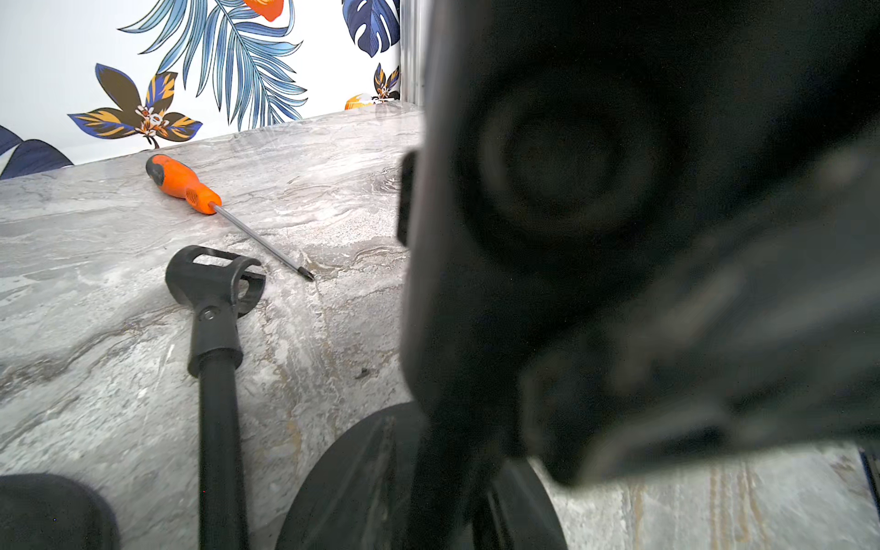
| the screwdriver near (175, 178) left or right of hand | left |
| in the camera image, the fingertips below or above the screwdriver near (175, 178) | below |
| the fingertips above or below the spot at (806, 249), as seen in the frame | below |
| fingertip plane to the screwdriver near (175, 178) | 0.24 metres |
